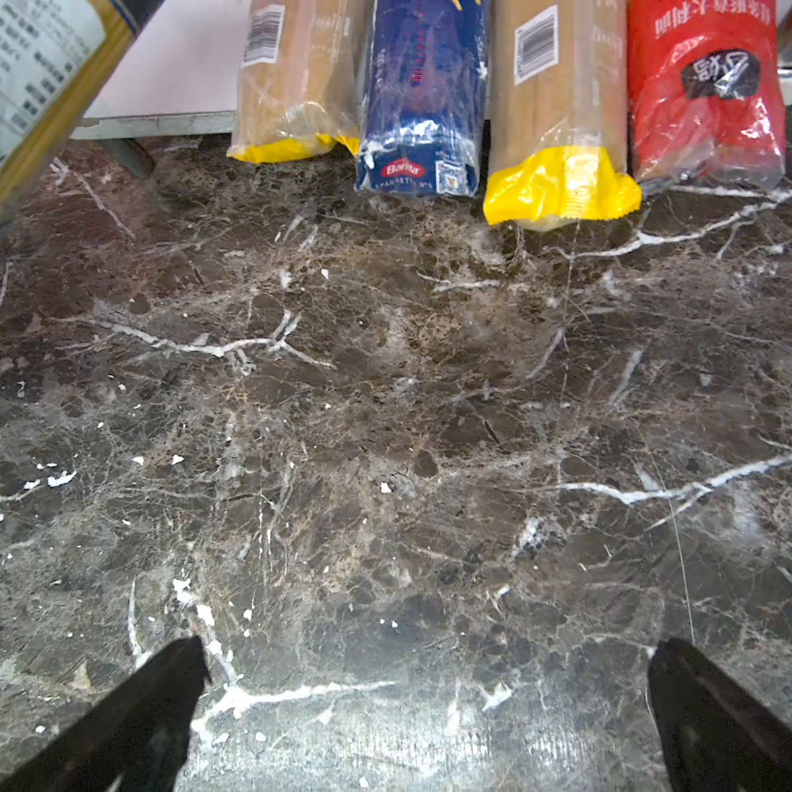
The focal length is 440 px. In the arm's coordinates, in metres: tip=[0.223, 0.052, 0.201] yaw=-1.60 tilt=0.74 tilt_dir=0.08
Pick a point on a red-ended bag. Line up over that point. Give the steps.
Red-ended bag: pixel (704, 89)
Spot straight below the gripper: (451, 580)
Gap right in the picture ≈ 0.142 m
Gap up in the picture ≈ 0.238 m
Picture right, in the arm's axes = (cos(yaw), sin(yaw)) = (cos(-1.60), sin(-1.60)) = (-0.029, -1.000)
Picture up, in the arm's axes = (-sin(yaw), cos(yaw)) = (1.000, -0.029)
Move = gap right · picture right + gap up · picture up = 0.142 · (-0.029, -1.000) + 0.238 · (1.000, -0.029) = (0.234, -0.149) m
Goal = tip + move = (0.223, 0.052) + (0.234, -0.149) = (0.457, -0.097) m
Length of the move = √(0.234² + (-0.149)²) = 0.277 m
Lined up before the move (within 0.02 m)? 0.277 ≥ 0.02, so no
